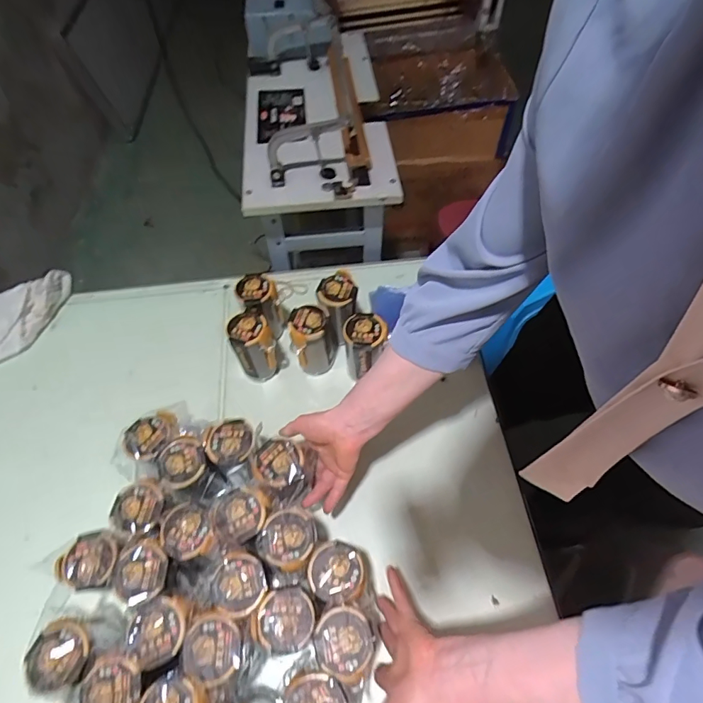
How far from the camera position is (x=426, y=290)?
19.39 inches

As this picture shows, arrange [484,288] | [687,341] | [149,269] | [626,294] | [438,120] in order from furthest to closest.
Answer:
[149,269] → [438,120] → [484,288] → [626,294] → [687,341]

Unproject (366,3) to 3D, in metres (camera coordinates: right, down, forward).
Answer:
(0.044, -1.016, 1.301)

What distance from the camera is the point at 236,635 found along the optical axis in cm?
50.3

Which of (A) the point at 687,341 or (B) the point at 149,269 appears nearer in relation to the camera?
(A) the point at 687,341

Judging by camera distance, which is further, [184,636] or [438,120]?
[438,120]

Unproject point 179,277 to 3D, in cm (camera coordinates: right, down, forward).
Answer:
(-73.1, -31.5, 189.6)

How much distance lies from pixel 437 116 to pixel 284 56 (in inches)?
18.35

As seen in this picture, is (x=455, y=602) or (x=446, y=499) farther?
(x=446, y=499)

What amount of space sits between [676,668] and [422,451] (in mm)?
446

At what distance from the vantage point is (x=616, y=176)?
26.7 cm

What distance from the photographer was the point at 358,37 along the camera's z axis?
1152 mm

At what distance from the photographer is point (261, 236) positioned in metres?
1.816

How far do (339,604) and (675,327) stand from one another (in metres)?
0.448

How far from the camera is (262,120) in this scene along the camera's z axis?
977 mm

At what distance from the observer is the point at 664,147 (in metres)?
0.245

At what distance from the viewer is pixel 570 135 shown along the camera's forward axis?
27.2cm

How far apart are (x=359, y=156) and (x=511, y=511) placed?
689mm

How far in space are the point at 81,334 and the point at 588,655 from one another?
37.21 inches

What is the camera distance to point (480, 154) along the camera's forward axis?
142.0cm

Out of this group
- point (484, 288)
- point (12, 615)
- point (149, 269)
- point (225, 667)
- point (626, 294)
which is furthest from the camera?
point (149, 269)

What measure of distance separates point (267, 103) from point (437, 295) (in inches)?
31.36

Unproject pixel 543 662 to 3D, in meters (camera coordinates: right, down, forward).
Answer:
(0.165, 0.266, 0.381)
